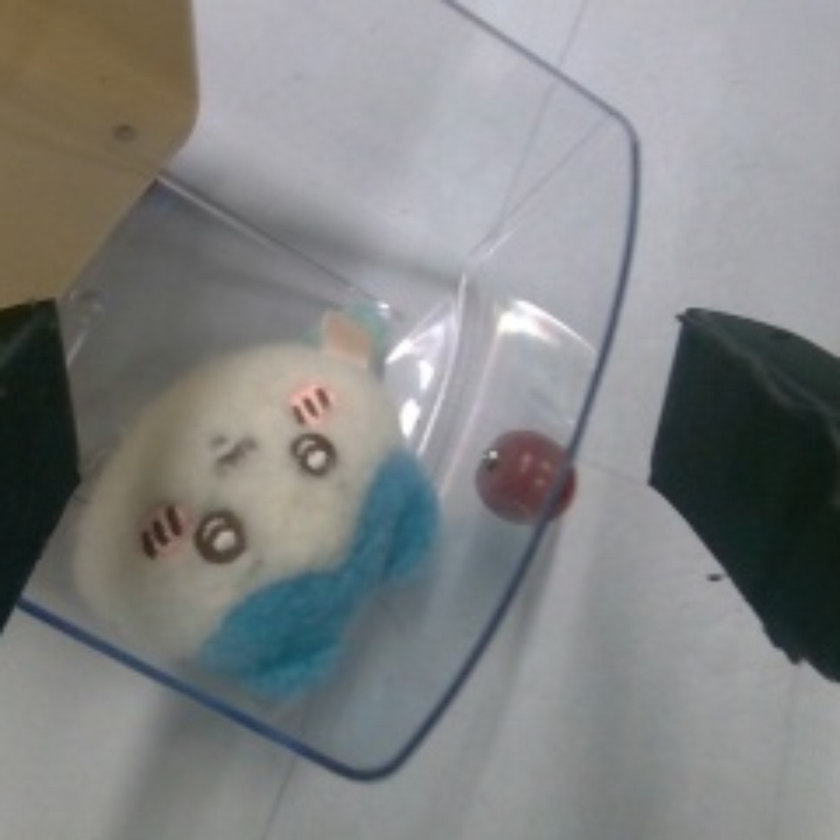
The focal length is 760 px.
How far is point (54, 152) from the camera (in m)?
0.179
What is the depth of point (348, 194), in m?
0.203
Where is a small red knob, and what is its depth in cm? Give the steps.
Position in the image: (523, 474)
Edge pixels: (477, 477), (572, 477)
Size in the image = 572 - 477 = 95 px
Real size: about 1.7 cm
Depth = focal length * real size / size in the image = 760 * 1.7 / 95 = 13.6 cm
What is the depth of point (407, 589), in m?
0.161
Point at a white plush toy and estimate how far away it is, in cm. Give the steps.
Position in the image: (246, 509)
Edge pixels: (138, 644), (381, 382)
Size in the image = sqrt((381 - 138)^2 + (644 - 382)^2) = 357 px
Real size: about 6.3 cm
Depth = focal length * real size / size in the image = 760 * 6.3 / 357 = 13.4 cm
